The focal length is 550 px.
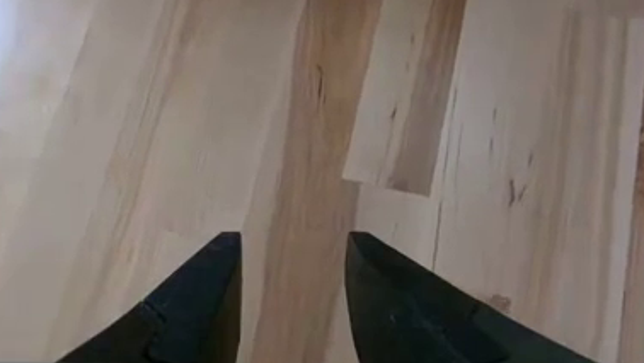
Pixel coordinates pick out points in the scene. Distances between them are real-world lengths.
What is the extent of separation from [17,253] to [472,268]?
244 mm

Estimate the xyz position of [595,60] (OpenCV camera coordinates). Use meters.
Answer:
(0.134, -0.060, 0.290)

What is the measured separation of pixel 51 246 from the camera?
295 mm

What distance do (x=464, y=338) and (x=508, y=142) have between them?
0.230 metres

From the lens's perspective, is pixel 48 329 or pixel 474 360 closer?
pixel 474 360

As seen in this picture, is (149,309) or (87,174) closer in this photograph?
(149,309)

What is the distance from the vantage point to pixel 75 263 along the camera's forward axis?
0.954 feet

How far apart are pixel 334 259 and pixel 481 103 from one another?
10.9 centimetres

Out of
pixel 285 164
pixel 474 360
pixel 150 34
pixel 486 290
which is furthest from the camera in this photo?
pixel 150 34

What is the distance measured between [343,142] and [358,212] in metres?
0.038

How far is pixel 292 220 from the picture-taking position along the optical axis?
0.285 meters

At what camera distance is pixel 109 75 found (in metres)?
0.320

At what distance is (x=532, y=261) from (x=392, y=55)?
12.4cm

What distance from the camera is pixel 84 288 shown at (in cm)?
28.7

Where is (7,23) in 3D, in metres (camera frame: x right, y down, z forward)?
(-0.209, -0.105, 0.340)

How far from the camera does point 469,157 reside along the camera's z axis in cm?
28.3

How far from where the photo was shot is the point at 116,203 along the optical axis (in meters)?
0.297

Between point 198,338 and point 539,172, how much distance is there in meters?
0.245

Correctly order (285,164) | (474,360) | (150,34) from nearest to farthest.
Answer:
(474,360) < (285,164) < (150,34)

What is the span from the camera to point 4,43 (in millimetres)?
335

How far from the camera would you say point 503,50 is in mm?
296

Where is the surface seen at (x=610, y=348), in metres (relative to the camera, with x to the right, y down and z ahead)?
(0.122, 0.071, 0.255)

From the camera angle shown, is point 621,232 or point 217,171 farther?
point 217,171
